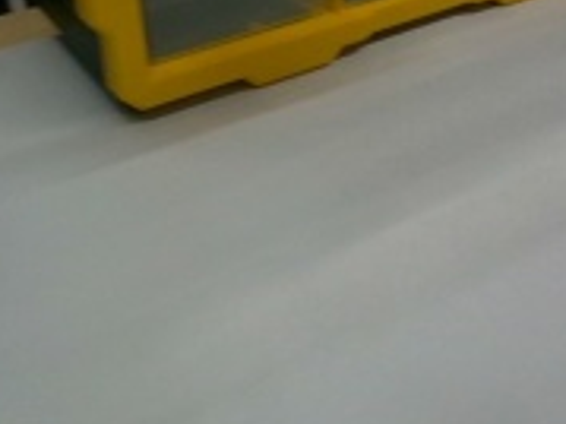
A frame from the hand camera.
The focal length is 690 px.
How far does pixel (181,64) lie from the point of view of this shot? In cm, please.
34.5 cm
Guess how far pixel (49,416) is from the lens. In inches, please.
8.7 in
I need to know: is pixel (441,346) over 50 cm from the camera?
no
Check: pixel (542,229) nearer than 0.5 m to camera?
yes
